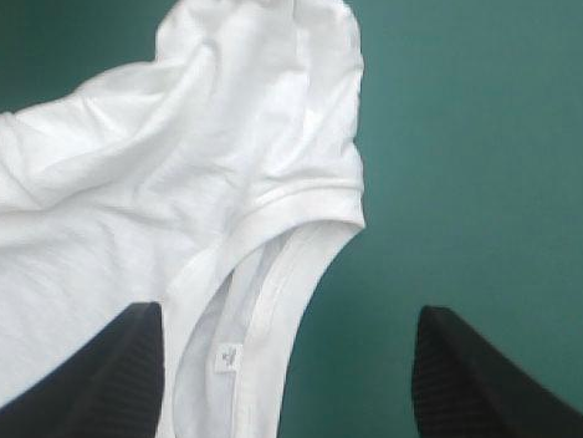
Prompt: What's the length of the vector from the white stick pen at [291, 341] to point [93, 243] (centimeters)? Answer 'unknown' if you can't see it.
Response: unknown

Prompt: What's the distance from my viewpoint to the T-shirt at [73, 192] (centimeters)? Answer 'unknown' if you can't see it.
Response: 35.0 centimeters

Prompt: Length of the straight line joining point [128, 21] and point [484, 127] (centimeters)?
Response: 22.1 centimeters

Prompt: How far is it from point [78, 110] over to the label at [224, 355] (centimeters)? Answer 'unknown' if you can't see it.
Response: 16.6 centimeters

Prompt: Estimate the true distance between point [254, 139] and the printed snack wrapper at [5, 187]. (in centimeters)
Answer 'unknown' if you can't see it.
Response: unknown

